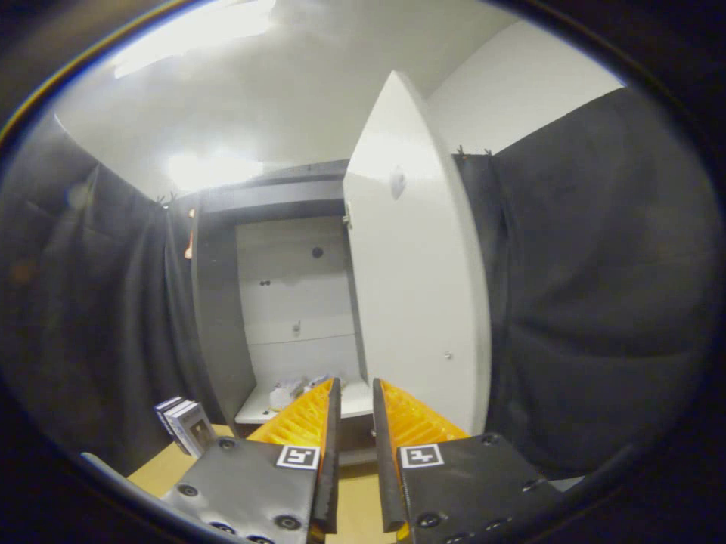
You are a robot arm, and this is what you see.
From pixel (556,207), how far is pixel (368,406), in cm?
Looks like 99.7 cm.
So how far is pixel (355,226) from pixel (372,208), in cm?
Somewhere around 12.5 cm.
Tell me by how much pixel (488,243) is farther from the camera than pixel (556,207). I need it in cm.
Looks like 25.2 cm.
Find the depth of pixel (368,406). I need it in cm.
Roughly 49.8 cm from the viewpoint.
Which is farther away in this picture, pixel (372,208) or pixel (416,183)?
Pixel (372,208), by depth.
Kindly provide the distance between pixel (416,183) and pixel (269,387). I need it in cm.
Approximately 74.5 cm.
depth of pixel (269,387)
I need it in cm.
65.0 cm or so.
